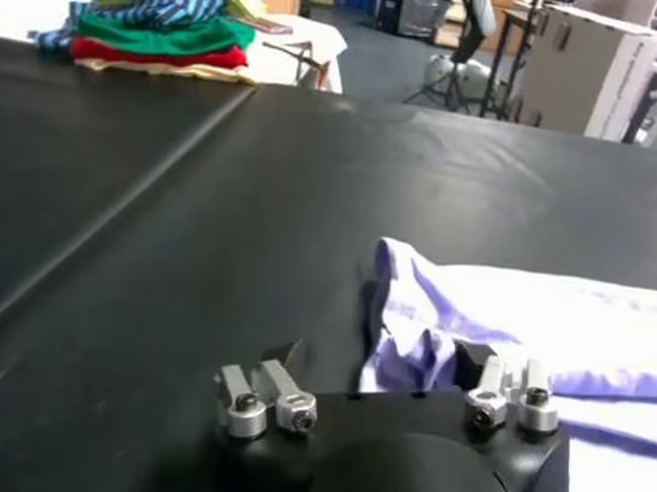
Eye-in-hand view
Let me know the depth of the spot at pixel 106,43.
approximately 583 mm
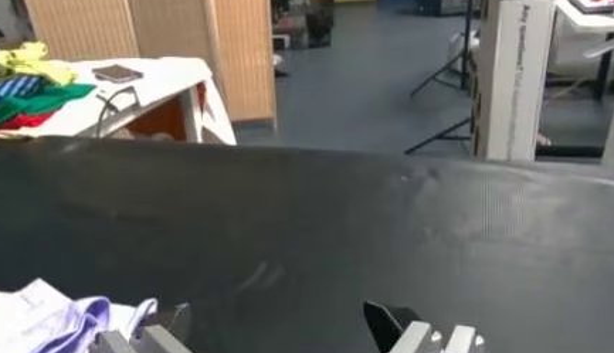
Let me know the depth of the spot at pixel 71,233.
approximately 510 mm
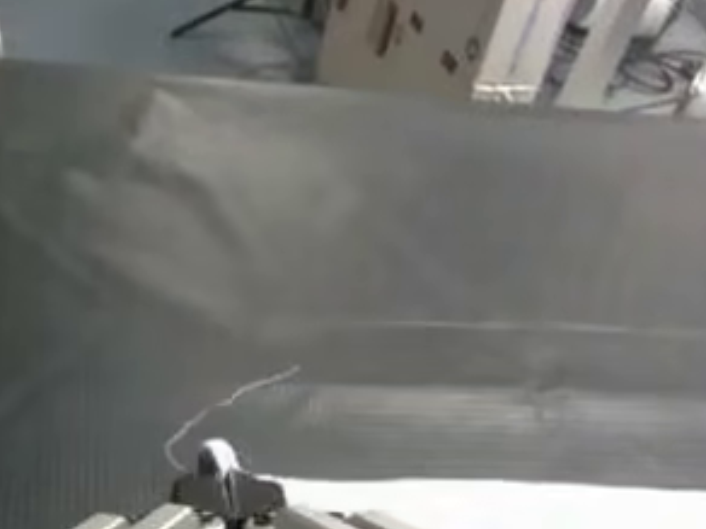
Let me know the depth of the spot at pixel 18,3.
approximately 2152 mm
